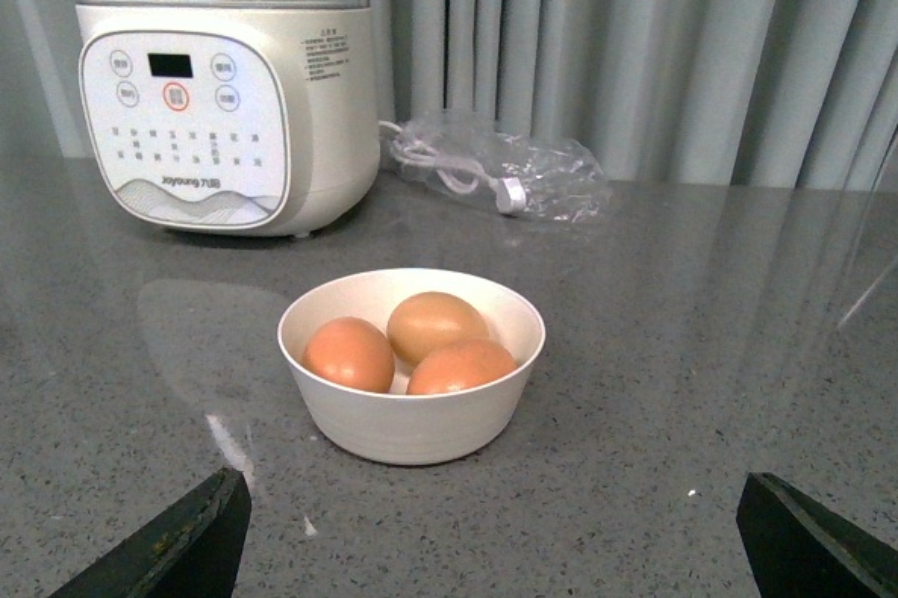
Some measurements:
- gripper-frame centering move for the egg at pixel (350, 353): 4.5 centimeters left; 6.2 centimeters down
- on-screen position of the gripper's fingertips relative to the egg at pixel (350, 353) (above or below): below
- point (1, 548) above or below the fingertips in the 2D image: below
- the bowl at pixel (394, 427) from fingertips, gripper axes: 2.4 centimeters left; 7.4 centimeters down; 11.4 centimeters forward
